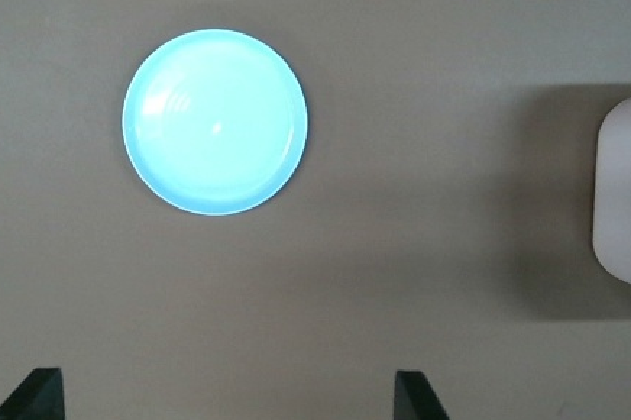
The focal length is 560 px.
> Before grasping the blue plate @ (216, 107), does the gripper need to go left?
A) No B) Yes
B
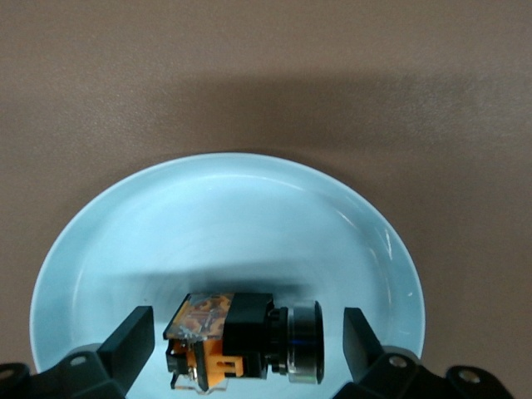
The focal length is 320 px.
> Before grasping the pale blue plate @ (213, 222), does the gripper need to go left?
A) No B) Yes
B
